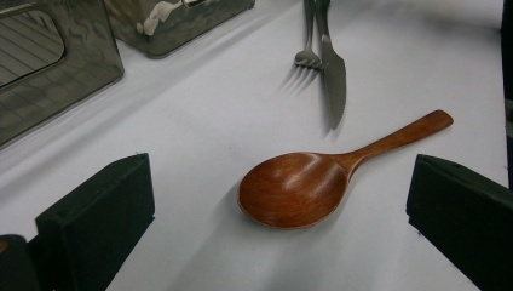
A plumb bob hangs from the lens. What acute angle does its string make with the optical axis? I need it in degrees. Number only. 39
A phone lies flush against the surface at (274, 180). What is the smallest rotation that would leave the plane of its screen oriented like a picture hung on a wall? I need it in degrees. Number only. 85
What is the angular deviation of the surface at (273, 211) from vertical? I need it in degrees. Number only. 64
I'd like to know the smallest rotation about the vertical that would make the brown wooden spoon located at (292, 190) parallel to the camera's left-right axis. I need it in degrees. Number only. 28
